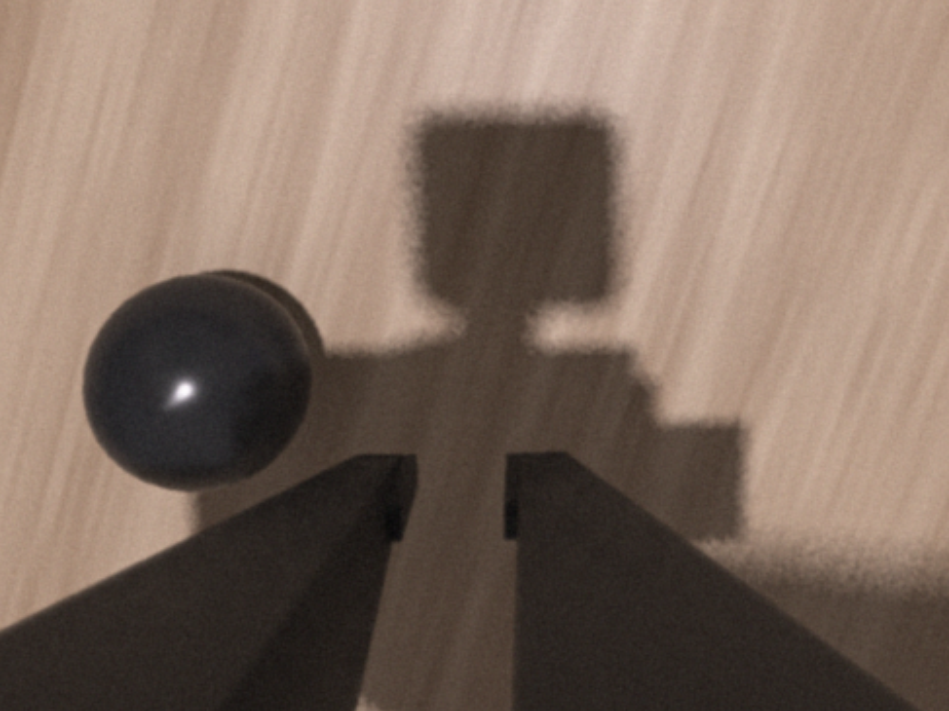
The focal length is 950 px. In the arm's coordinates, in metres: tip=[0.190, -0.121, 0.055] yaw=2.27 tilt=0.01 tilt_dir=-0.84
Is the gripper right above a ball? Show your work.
Ball: pixel (197, 382)
Where the gripper would land: (481, 380)
Offset right in the picture ~ -0.044 m
Offset up in the picture ~ 0.011 m
Picture right, in the arm's axes = (cos(yaw), sin(yaw)) = (cos(2.27), sin(2.27)) = (-0.644, 0.765)
Picture up, in the arm's axes = (-sin(yaw), cos(yaw)) = (-0.765, -0.644)
Move = offset right * picture right + offset up * picture up = -0.044 * (-0.644, 0.765) + 0.011 * (-0.765, -0.644) = (0.020, -0.041) m
Target = tip + move = (0.190, -0.121) + (0.020, -0.041) = (0.210, -0.162) m
Length of the move = sqrt(0.020**2 + (-0.041)**2) = 0.046 m
Lined up (within 0.02 m)? 0.046 >= 0.02, so no
